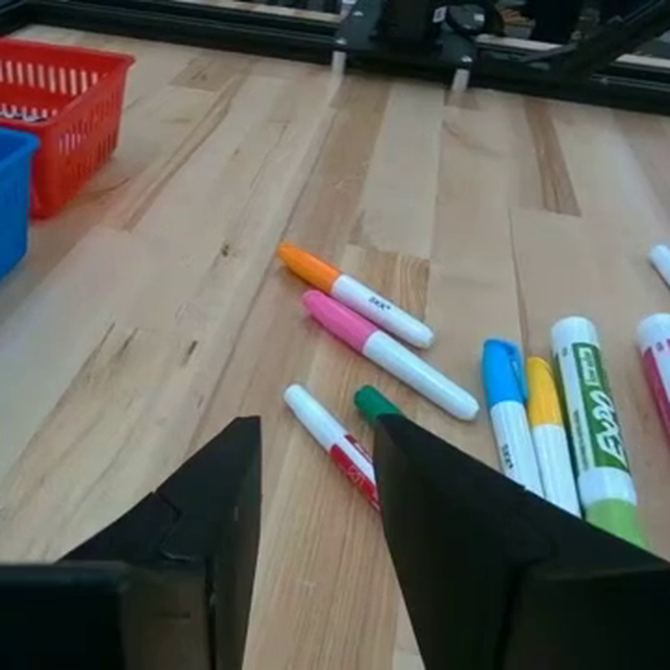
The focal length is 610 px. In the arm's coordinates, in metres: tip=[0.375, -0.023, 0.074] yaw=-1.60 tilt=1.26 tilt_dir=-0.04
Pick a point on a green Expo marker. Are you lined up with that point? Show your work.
Green Expo marker: pixel (596, 443)
Where the gripper would land, going straight down: (296, 657)
Offset right in the picture ≈ 0.103 m
Offset up in the picture ≈ 0.064 m
Picture right, in the arm's axes = (cos(yaw), sin(yaw)) = (cos(-1.60), sin(-1.60)) = (-0.029, -1.000)
Picture up, in the arm's axes = (-sin(yaw), cos(yaw)) = (1.000, -0.029)
Move = offset right * picture right + offset up * picture up = 0.103 * (-0.029, -1.000) + 0.064 * (1.000, -0.029) = (0.061, -0.105) m
Target = tip + move = (0.375, -0.023) + (0.061, -0.105) = (0.436, -0.128) m
Length of the move = sqrt(0.061^2 + (-0.105)^2) = 0.121 m
Lined up (within 0.02 m)? 0.121 >= 0.02, so no
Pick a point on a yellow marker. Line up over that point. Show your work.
Yellow marker: pixel (551, 447)
Where the gripper would land, going straight down: (296, 657)
Offset right in the picture ≈ 0.090 m
Offset up in the picture ≈ 0.067 m
Picture right, in the arm's axes = (cos(yaw), sin(yaw)) = (cos(-1.60), sin(-1.60)) = (-0.029, -1.000)
Picture up, in the arm's axes = (-sin(yaw), cos(yaw)) = (1.000, -0.029)
Move = offset right * picture right + offset up * picture up = 0.090 * (-0.029, -1.000) + 0.067 * (1.000, -0.029) = (0.064, -0.092) m
Target = tip + move = (0.375, -0.023) + (0.064, -0.092) = (0.439, -0.115) m
Length of the move = sqrt(0.064^2 + (-0.092)^2) = 0.112 m
Lined up before the move (within 0.02 m)? 0.112 >= 0.02, so no
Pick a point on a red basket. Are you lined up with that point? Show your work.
Red basket: pixel (43, 90)
Where the gripper would land, going straight down: (296, 657)
Offset right in the picture ≈ -0.149 m
Offset up in the picture ≈ 0.314 m
Picture right, in the arm's axes = (cos(yaw), sin(yaw)) = (cos(-1.60), sin(-1.60)) = (-0.029, -1.000)
Picture up, in the arm's axes = (-sin(yaw), cos(yaw)) = (1.000, -0.029)
Move = offset right * picture right + offset up * picture up = -0.149 * (-0.029, -1.000) + 0.314 * (1.000, -0.029) = (0.318, 0.140) m
Target = tip + move = (0.375, -0.023) + (0.318, 0.140) = (0.693, 0.117) m
Length of the move = sqrt(0.318^2 + 0.140^2) = 0.347 m
Lined up (within 0.02 m)? 0.347 >= 0.02, so no
